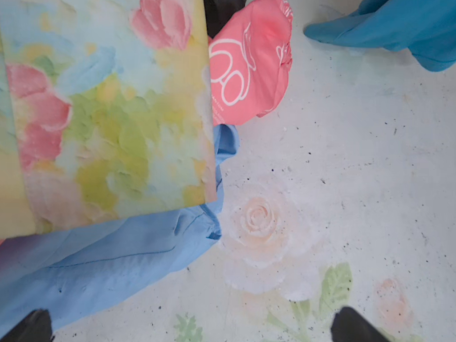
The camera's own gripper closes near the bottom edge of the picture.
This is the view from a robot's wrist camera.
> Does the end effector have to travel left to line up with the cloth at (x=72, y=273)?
yes
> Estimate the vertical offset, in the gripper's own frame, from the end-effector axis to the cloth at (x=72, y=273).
down by 2.0 inches
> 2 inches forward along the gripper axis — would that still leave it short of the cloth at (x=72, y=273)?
yes
